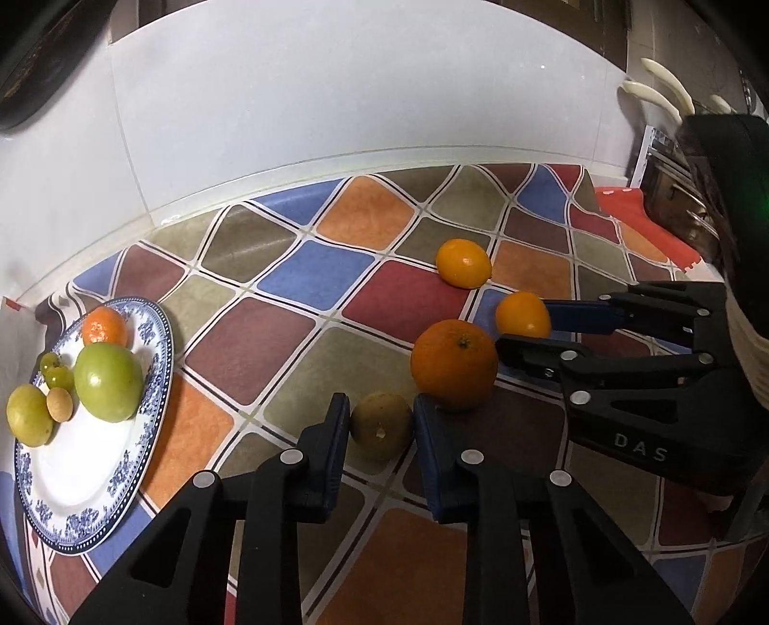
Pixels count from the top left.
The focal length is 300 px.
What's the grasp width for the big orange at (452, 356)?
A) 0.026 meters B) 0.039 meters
B
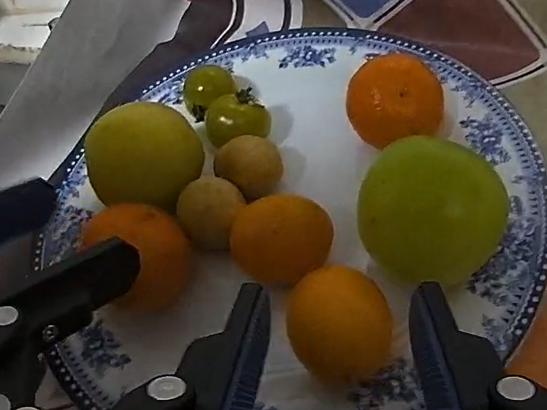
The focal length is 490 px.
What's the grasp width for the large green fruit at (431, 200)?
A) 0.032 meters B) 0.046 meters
B
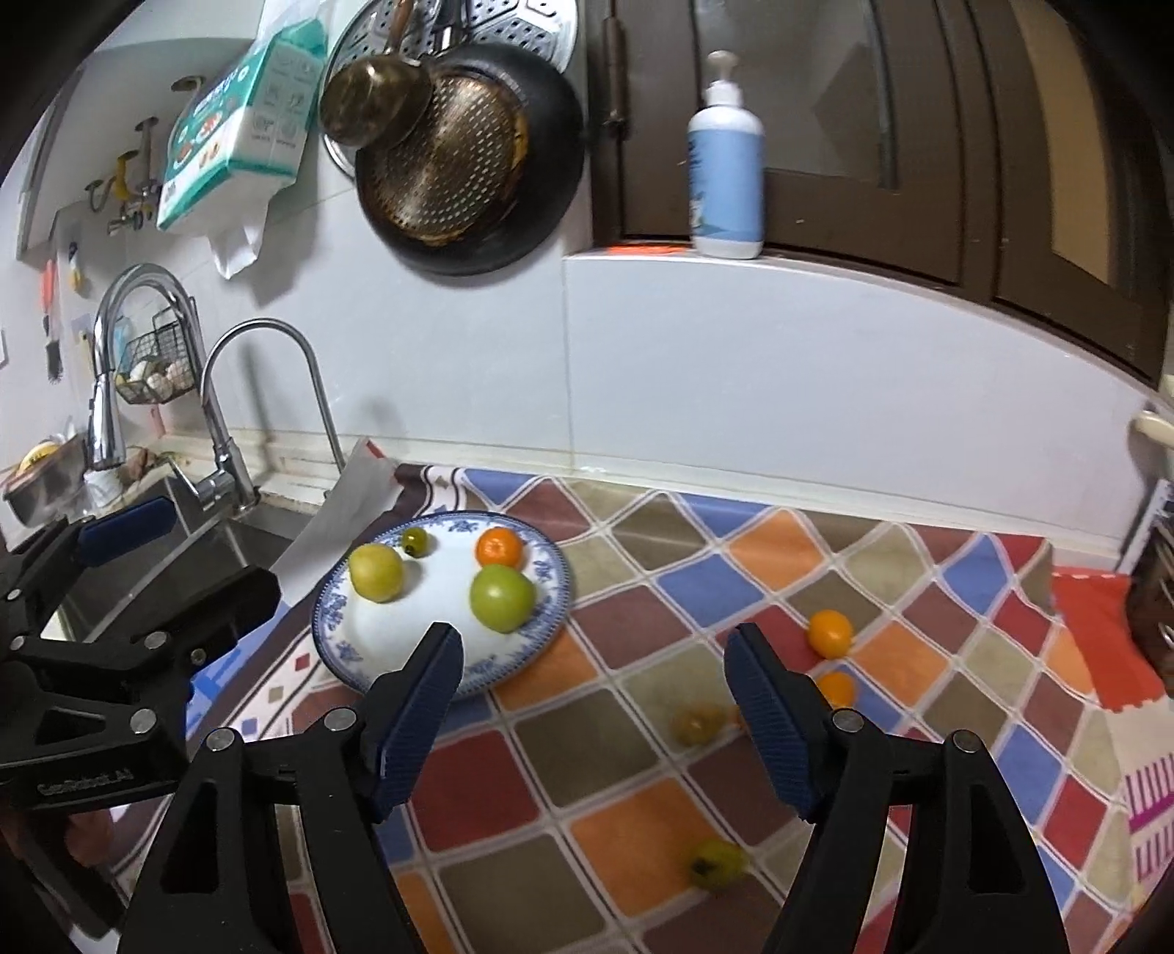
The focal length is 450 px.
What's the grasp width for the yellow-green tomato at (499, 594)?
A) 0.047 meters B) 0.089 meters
A
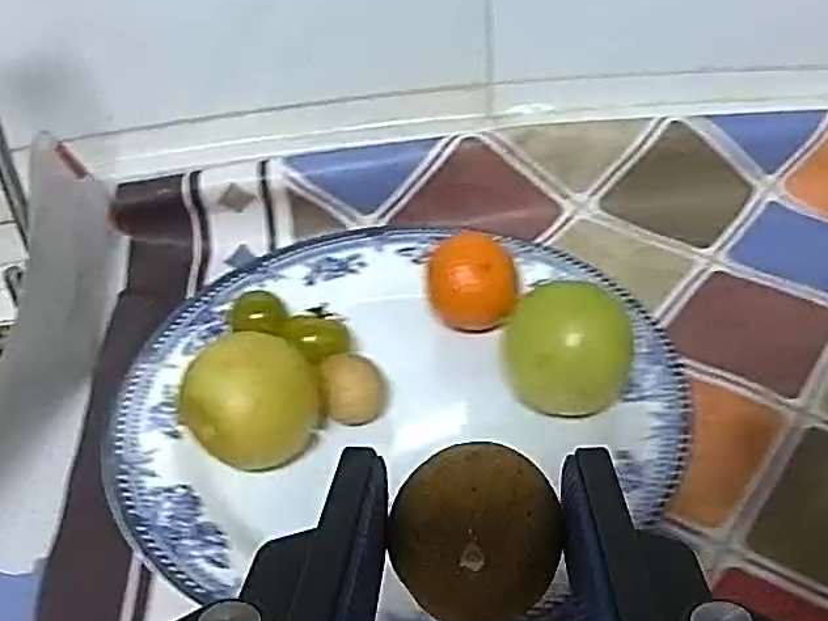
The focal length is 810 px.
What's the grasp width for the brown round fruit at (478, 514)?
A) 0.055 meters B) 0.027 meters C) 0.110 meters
B
